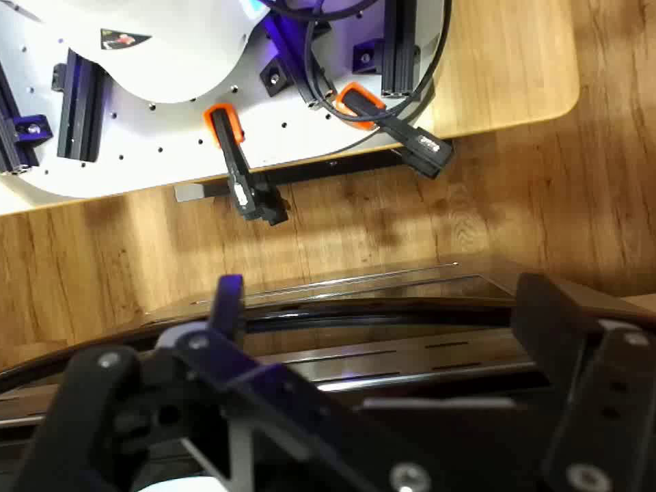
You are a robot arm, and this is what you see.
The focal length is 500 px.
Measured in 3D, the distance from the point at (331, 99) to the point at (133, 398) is 37 centimeters.
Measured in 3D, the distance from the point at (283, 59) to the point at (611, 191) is 102 centimeters.
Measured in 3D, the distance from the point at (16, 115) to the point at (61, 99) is 5 centimeters.
